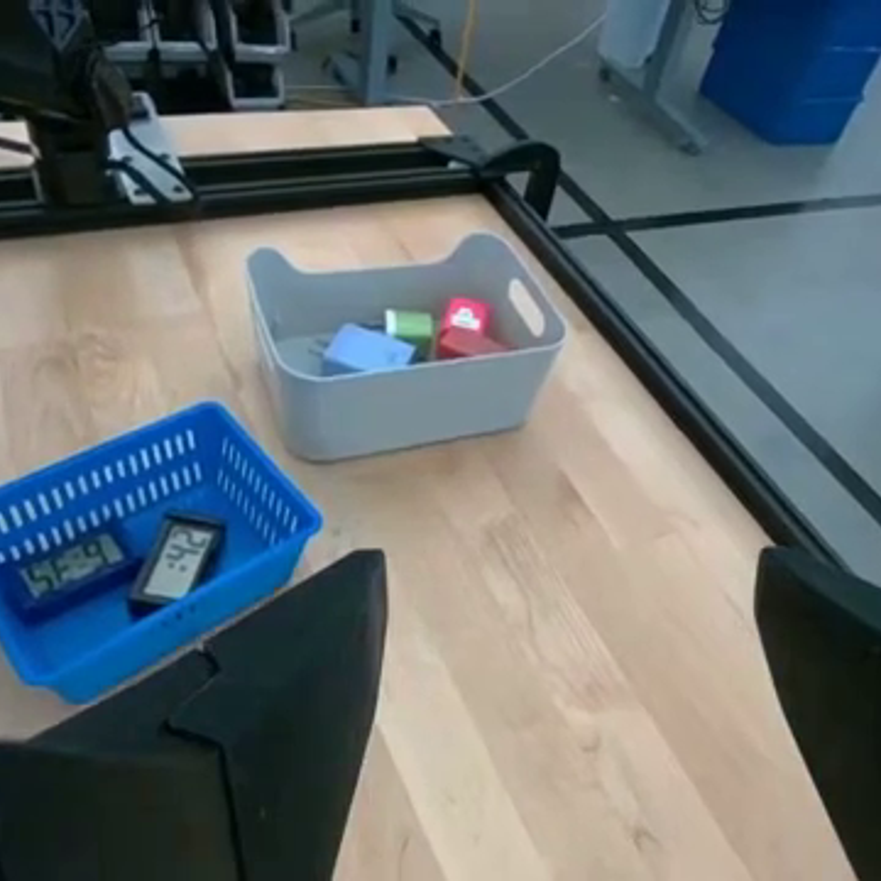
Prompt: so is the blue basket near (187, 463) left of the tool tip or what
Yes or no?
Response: yes

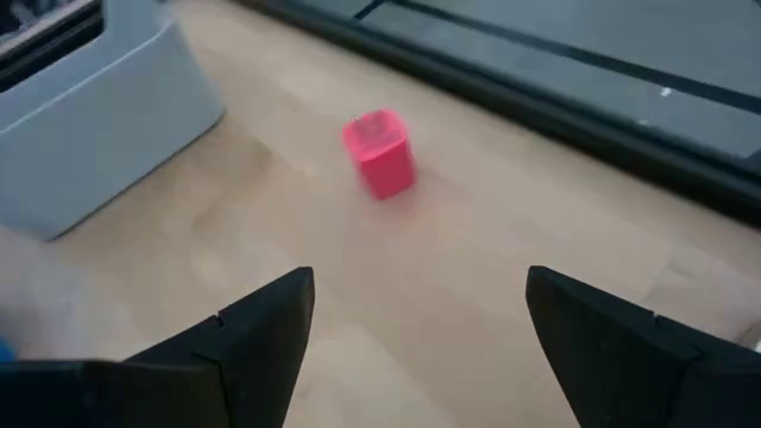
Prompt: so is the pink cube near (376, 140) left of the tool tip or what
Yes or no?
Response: yes

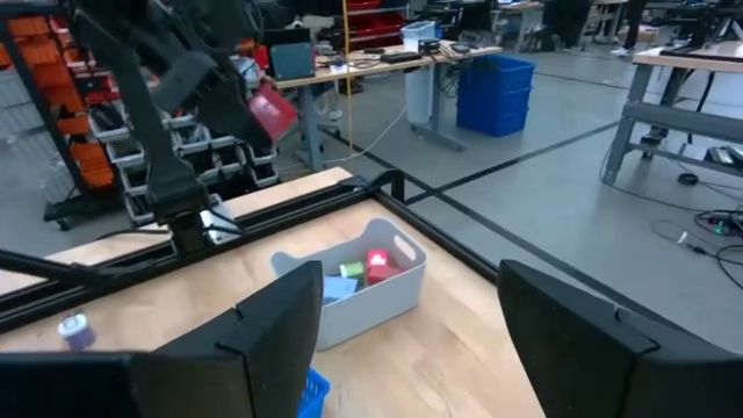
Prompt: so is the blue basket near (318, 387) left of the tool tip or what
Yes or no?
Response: yes

